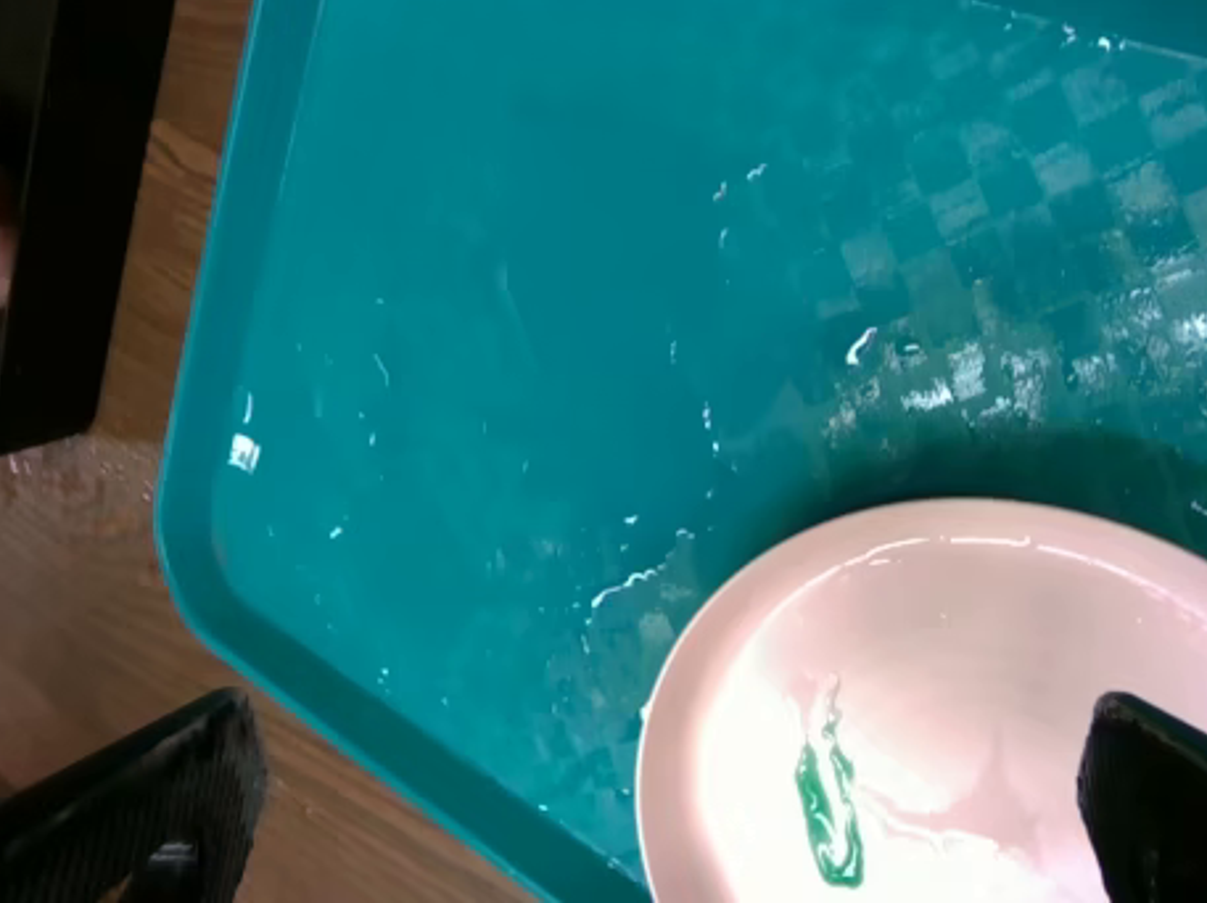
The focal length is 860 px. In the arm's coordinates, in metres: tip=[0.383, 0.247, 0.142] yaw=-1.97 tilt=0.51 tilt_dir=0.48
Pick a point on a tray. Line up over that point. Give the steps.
Tray: at (724, 246)
Going straight down, the gripper lands at: (882, 509)
Offset right in the image: about -0.049 m
Offset up in the image: about 0.068 m
Image right, in the arm's axes = (cos(yaw), sin(yaw)) = (cos(-1.97), sin(-1.97)) = (-0.389, -0.921)
Image up, in the arm's axes = (-sin(yaw), cos(yaw)) = (0.921, -0.389)
Move = offset right * image right + offset up * image up = -0.049 * (-0.389, -0.921) + 0.068 * (0.921, -0.389) = (0.082, 0.019) m
New position = tip + move = (0.383, 0.247) + (0.082, 0.019) = (0.465, 0.266) m
Distance to move = sqrt(0.082^2 + 0.019^2) = 0.084 m
Already lined up (within 0.02 m)? 0.084 >= 0.02, so no
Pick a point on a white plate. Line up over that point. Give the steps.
White plate: at (954, 613)
Going straight down, the gripper lands at: (882, 509)
Offset right in the image: about 0.017 m
Offset up in the image: about -0.028 m
Image right, in the arm's axes = (cos(yaw), sin(yaw)) = (cos(-1.97), sin(-1.97)) = (-0.389, -0.921)
Image up, in the arm's axes = (-sin(yaw), cos(yaw)) = (0.921, -0.389)
Move = offset right * image right + offset up * image up = 0.017 * (-0.389, -0.921) + (-0.028) * (0.921, -0.389) = (-0.032, -0.005) m
New position = tip + move = (0.383, 0.247) + (-0.032, -0.005) = (0.351, 0.242) m
Distance to move = sqrt((-0.032)^2 + (-0.005)^2) = 0.032 m
Already lined up (within 0.02 m)? 0.032 >= 0.02, so no
